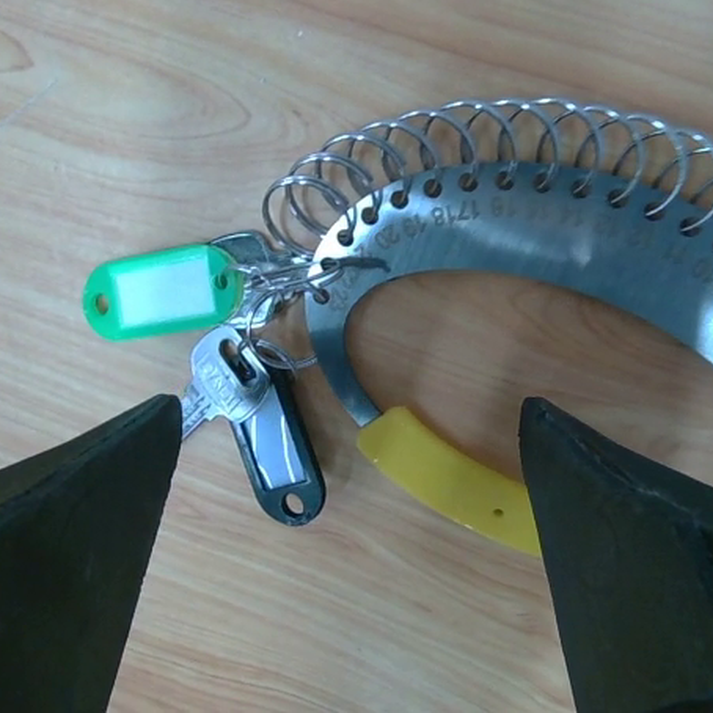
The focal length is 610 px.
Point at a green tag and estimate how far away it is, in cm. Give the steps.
Position in the image: (175, 289)
Endpoints: (158, 251), (169, 332)
Apparent size = √((169 - 158)² + (332 - 251)²) = 82 px
True size ≈ 2.2 cm
Depth = focal length · true size / apparent size = 610 · 2.2 / 82 = 16.4 cm
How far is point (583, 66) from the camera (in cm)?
13.1
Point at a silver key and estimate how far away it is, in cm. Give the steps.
Position in the image: (230, 382)
Endpoints: (206, 335), (229, 420)
Apparent size = √((229 - 206)² + (420 - 335)²) = 88 px
True size ≈ 2.4 cm
Depth = focal length · true size / apparent size = 610 · 2.4 / 88 = 16.6 cm
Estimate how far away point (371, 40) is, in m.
0.139
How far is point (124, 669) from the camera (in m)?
0.207
